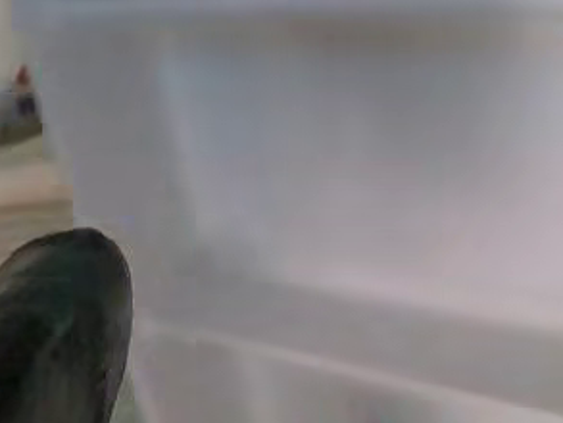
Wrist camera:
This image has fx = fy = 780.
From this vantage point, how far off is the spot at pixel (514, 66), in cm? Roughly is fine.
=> 31 cm
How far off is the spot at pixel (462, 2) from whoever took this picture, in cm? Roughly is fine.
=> 30 cm
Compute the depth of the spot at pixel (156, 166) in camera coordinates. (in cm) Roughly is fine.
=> 43 cm
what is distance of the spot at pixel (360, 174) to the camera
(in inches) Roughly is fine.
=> 15 in
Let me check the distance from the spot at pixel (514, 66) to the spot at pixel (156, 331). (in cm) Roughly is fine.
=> 25 cm
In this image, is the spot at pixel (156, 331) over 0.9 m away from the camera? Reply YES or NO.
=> NO
